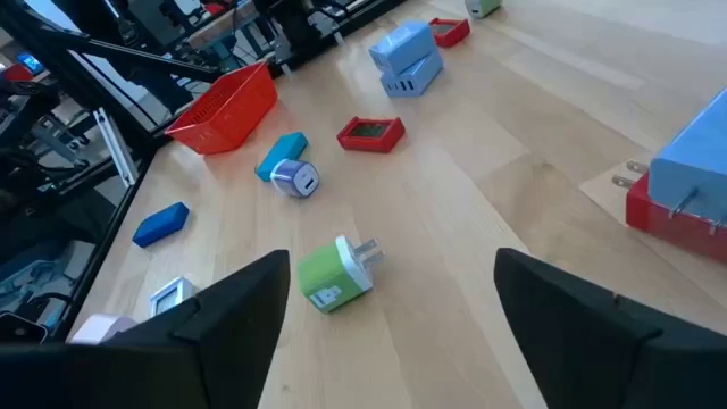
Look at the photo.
**need to line up on the small green charger at <334, 268>, how much each way
[A] right by 0.028 meters, then up by 0.062 meters
[B] left by 0.028 meters, then down by 0.062 meters
[C] right by 0.028 meters, then down by 0.062 meters
[D] left by 0.028 meters, then up by 0.062 meters**
[B] left by 0.028 meters, then down by 0.062 meters

**Is the blue block at <163, 223> within a radius of 0.8 meters around the gripper fingertips?
[A] Yes
[B] No**
[A] Yes

**how much distance between gripper fingers and the red clock at <372, 135>
[A] 0.766 meters
[B] 0.535 meters
[C] 0.374 meters
[D] 0.261 meters**
[D] 0.261 meters

**How far should you strafe to line up with the red block at <685, 231>?
[A] right by 0.139 meters
[B] left by 0.139 meters**
[A] right by 0.139 meters

**How far does the arm still need to advance before the fingertips are even with the red block at <685, 231>?
[A] 0.034 meters
[B] 0.059 meters**
[B] 0.059 meters

**If the end effector travels 0.23 meters straight along where it's pointed, does it stop short of the small green charger at <334, 268>?
[A] Yes
[B] No**
[B] No

